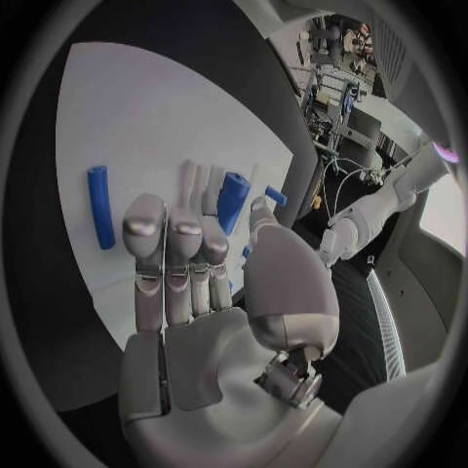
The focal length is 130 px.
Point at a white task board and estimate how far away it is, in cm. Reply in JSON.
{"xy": [136, 112], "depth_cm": 6.4}
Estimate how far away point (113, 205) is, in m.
0.08
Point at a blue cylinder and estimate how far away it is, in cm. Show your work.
Location: (234, 190)
Endpoints: (218, 199), (241, 207)
Span in the image = √((241 − 218)² + (207 − 199)²) = 24 px
Real span ≈ 2.8 cm
Depth = focal length × real span / span in the image = 130 × 2.8 / 24 = 15.2 cm
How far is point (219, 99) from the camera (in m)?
0.10
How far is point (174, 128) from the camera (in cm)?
9.1
